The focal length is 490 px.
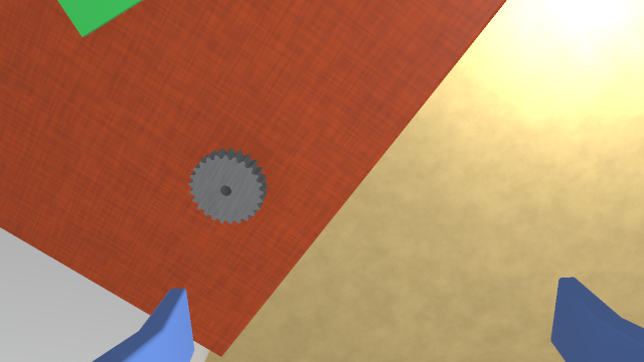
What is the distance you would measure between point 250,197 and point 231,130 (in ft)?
0.146

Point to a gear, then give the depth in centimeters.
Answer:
[228, 186], 31.1 centimeters

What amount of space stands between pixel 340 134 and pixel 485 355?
1207 mm

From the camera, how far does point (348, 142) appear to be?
11.94 inches

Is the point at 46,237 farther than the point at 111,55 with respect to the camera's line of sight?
Yes

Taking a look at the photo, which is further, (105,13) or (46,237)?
(46,237)

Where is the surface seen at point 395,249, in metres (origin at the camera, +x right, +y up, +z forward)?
(0.184, -0.172, 1.214)

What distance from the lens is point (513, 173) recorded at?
3.604ft

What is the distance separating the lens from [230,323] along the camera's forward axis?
0.373m

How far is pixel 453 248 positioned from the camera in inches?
47.00

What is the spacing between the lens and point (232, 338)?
0.379m

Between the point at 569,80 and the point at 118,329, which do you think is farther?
the point at 569,80

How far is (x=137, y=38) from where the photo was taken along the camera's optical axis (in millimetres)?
293

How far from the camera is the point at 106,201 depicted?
342mm

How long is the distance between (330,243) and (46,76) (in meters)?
0.967

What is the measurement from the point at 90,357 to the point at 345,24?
0.584m

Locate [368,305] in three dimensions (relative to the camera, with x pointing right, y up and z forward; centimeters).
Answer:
(12.4, -33.0, 129.1)

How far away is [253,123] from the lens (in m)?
0.306
